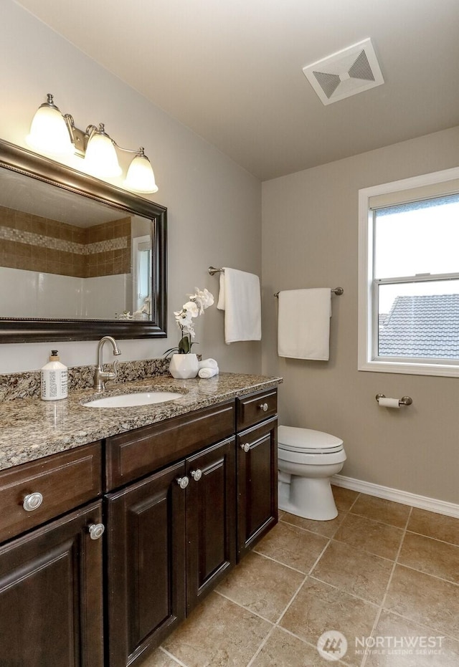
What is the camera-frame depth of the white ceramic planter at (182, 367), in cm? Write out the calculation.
Opposite edges: (169, 366), (199, 366)
Real size across the line of sight ≈ 15.4 cm
Size in the image = 199 - 169 = 30 px
Focal length ≈ 340 px
Distance from the camera = focal length * real size / size in the image = 340 * 15.4 / 30 = 174.5 cm
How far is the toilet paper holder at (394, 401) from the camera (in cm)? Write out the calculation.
Opposite edges: (376, 400), (412, 403)
Real size across the line of sight ≈ 23.3 cm
Size in the image = sqrt((412 - 376)^2 + (403 - 400)^2) = 36 px
Distance from the camera = focal length * real size / size in the image = 340 * 23.3 / 36 = 220.1 cm
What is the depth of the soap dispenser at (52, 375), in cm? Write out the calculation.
Opposite edges: (53, 350), (54, 401)
Real size across the line of sight ≈ 18.4 cm
Size in the image = sqrt((54 - 53)^2 + (401 - 350)^2) = 51 px
Distance from the camera = focal length * real size / size in the image = 340 * 18.4 / 51 = 122.7 cm
